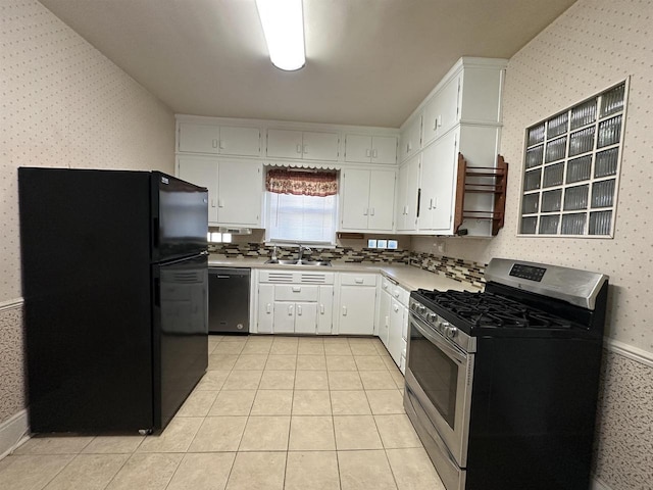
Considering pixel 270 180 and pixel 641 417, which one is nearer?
pixel 641 417

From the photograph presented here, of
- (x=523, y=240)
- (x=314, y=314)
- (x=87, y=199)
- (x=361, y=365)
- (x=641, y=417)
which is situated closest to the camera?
(x=641, y=417)

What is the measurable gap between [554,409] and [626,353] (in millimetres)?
400

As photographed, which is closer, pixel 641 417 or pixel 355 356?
pixel 641 417

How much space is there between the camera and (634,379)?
4.11 ft

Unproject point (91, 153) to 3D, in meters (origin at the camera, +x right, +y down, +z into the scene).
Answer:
(-1.79, -0.69, 2.18)

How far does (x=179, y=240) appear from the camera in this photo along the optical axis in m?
1.92

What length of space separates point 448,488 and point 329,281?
7.17 ft

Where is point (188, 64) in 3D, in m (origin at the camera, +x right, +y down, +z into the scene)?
(-1.13, -1.48, 2.35)

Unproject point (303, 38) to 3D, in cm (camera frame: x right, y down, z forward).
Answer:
(-15, -135, 188)

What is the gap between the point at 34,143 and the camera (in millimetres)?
1742

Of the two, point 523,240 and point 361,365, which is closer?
point 523,240

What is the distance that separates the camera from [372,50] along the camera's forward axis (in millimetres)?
2070

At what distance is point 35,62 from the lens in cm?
172

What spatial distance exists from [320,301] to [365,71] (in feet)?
7.77

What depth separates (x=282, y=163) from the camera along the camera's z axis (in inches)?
142

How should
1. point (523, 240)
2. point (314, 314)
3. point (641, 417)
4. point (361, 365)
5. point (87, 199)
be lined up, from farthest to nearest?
point (314, 314)
point (361, 365)
point (523, 240)
point (87, 199)
point (641, 417)

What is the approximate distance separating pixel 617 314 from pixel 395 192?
261 cm

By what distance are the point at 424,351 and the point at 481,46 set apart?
6.90ft

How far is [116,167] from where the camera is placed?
2.46m

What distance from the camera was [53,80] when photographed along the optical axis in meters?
1.85

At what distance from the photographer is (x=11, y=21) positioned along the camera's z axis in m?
1.59

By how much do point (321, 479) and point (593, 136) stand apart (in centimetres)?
230
